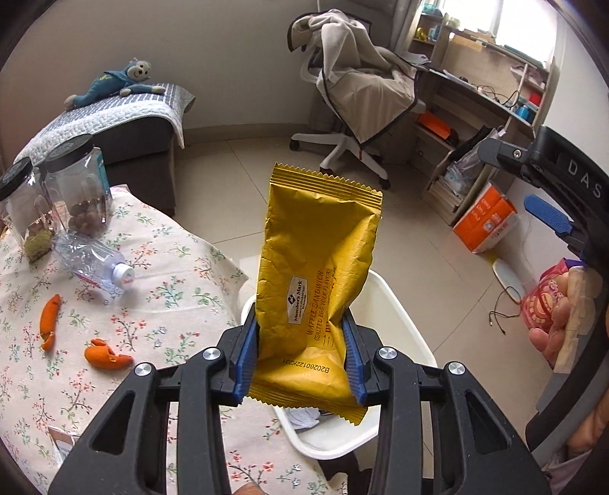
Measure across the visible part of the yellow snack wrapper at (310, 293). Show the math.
Actual span ≈ 4.5 cm
Endpoints: (257, 289), (355, 297)
Span in pixels = √((355 − 257)² + (297 − 289)²) = 98 px
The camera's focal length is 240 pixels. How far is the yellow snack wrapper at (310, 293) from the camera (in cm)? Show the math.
Depth = focal length × actual span / span in pixels = 240 × 4.5 / 98 = 11.0 cm
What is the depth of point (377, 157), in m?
1.326
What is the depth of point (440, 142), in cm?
108.0
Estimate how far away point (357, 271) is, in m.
0.105
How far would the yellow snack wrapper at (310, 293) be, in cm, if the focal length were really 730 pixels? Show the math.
Depth = focal length × actual span / span in pixels = 730 × 4.5 / 98 = 33.5 cm
